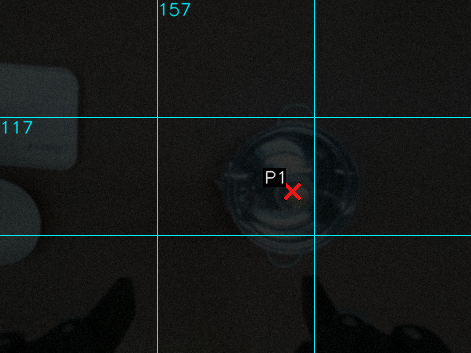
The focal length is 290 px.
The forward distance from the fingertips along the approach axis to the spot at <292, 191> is 305 mm.
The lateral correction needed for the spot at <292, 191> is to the right.
